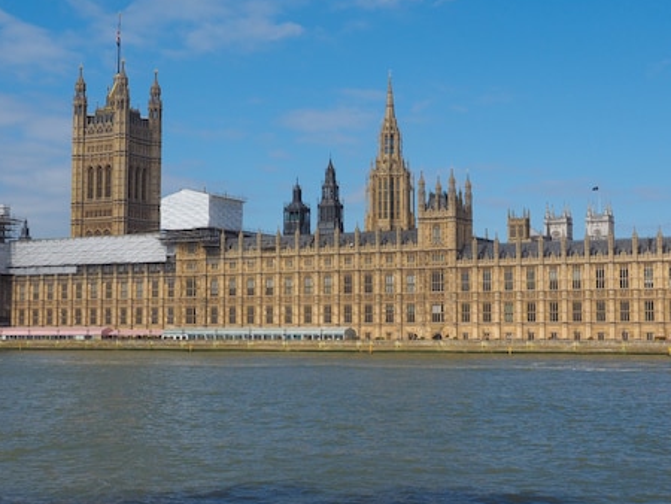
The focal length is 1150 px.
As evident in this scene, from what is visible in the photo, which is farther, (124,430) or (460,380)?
(460,380)

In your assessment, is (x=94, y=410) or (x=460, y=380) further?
(x=460, y=380)

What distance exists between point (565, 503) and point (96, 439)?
68.6 ft

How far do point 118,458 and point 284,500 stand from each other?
10.1 m

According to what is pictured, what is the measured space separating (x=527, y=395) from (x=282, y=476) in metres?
31.4

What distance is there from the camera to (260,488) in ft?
113

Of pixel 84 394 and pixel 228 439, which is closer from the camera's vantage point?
pixel 228 439

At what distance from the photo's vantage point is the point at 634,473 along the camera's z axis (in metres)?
37.4

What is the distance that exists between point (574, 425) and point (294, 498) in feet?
68.7

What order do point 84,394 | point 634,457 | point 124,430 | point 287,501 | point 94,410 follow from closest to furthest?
point 287,501 → point 634,457 → point 124,430 → point 94,410 → point 84,394

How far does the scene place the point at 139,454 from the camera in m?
41.6

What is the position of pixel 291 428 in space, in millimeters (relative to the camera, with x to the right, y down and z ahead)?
(-1864, 7473, 48851)

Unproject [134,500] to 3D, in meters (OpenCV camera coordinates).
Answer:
(-5.68, 7.03, 32.70)

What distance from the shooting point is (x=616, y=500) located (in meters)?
32.9

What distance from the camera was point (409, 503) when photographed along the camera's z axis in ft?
105

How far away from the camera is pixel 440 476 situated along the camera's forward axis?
3643 cm

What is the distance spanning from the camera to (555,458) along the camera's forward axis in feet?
133

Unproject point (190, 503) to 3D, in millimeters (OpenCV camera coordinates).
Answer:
(-4066, 7023, 32290)

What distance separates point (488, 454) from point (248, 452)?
861 cm

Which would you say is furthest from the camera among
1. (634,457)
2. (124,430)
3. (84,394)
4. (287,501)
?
(84,394)

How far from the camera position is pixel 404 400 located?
62.3 m

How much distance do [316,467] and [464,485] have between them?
5590 mm

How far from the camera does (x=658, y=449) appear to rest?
4287 centimetres
